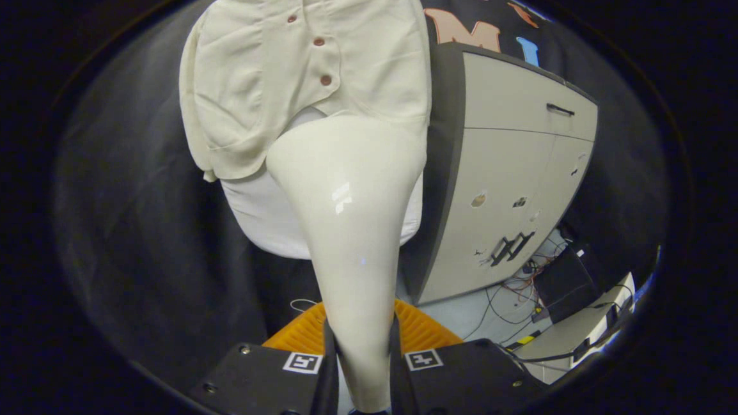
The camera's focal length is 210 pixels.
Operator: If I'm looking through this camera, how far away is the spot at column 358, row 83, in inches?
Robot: 8.9 inches
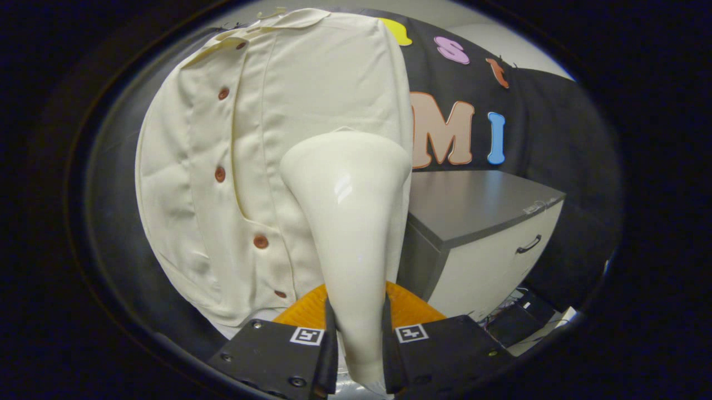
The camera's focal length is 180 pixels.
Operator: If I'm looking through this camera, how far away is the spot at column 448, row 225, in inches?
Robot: 7.3 inches
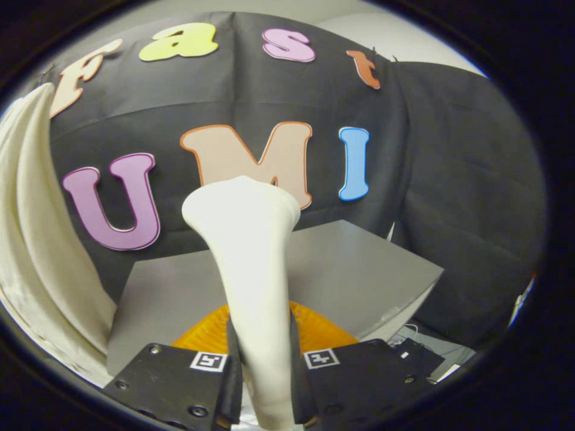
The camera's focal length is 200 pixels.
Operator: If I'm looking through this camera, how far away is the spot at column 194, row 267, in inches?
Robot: 12.3 inches
